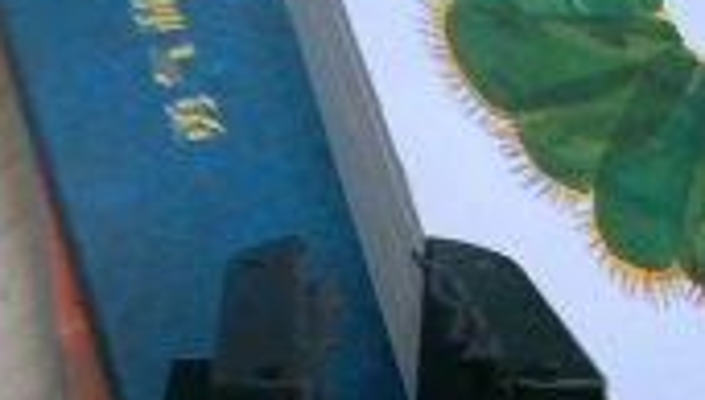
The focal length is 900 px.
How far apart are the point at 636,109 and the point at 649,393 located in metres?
0.04

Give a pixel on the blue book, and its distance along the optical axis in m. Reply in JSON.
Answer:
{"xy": [166, 117], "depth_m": 0.128}

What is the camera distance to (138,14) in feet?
0.44

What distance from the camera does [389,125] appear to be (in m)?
0.11

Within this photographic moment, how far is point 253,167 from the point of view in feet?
0.42

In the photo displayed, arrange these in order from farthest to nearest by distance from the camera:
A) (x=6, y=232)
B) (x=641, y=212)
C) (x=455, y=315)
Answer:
(x=6, y=232), (x=641, y=212), (x=455, y=315)

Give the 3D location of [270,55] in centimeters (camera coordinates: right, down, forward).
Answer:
(-1.3, -2.2, 13.9)

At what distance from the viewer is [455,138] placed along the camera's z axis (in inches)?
4.47

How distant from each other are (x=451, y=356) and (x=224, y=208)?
48 mm

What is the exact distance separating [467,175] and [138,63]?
0.169 feet

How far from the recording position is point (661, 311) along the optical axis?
11.2cm

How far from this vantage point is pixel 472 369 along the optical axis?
0.268ft

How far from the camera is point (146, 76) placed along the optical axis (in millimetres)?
130

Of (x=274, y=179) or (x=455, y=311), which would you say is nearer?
(x=455, y=311)

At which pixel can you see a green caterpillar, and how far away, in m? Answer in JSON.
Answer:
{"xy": [603, 76], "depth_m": 0.134}

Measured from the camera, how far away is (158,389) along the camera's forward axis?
0.11 m

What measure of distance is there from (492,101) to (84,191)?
0.180 ft

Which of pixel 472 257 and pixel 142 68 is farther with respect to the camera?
pixel 142 68

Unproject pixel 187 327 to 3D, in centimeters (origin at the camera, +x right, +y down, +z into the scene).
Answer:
(-2.2, 1.7, 11.6)
